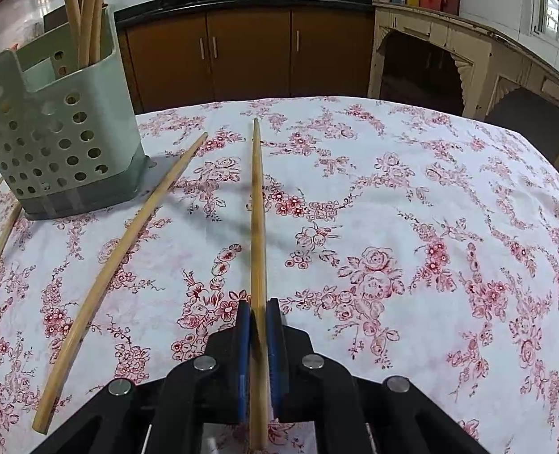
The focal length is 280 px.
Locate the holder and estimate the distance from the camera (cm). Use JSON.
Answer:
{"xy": [53, 138], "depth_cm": 13.2}

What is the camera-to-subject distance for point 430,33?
644mm

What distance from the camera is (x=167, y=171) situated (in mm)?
212

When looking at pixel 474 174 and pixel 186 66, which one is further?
pixel 186 66

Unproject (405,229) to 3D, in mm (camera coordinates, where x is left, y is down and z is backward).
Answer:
(-85, 1, -173)

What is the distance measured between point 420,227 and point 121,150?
217 millimetres

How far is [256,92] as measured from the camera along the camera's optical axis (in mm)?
1275

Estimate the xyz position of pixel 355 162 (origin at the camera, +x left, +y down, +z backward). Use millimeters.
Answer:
(-65, -55, -226)

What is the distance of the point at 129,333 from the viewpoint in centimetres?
11.8

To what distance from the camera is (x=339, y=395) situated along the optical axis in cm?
6.0

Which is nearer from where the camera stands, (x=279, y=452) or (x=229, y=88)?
(x=279, y=452)

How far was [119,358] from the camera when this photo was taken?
109 millimetres

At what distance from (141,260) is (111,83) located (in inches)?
4.73

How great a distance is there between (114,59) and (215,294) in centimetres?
16.9

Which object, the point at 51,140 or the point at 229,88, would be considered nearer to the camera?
the point at 51,140

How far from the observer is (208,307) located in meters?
0.132

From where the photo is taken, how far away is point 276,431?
9.1cm

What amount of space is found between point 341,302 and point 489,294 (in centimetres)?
10.6
